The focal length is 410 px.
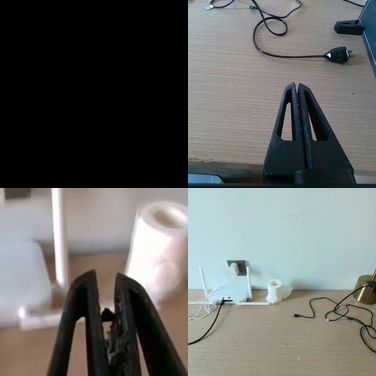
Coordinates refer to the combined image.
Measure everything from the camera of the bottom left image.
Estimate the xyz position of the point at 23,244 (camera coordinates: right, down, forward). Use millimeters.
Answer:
(-96, -50, 546)

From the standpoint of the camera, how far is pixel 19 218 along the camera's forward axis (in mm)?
526

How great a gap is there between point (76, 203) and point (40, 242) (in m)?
0.074

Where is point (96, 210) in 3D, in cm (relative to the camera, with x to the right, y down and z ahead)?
(0.2, -9.6, 55.2)

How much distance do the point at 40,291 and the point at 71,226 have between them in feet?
0.390

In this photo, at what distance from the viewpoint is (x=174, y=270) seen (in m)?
0.514

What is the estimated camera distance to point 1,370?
0.437 metres

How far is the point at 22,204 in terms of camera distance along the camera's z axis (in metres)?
0.514

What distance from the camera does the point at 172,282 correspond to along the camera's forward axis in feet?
1.732

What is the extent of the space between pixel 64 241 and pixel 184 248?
144 millimetres

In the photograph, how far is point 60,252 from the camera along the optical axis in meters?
0.497

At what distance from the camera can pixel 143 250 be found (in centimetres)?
50.9

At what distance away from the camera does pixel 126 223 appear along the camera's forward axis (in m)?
0.580

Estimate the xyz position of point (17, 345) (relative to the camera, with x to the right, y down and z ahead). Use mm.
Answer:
(-90, 75, 465)

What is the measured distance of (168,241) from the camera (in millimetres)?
486
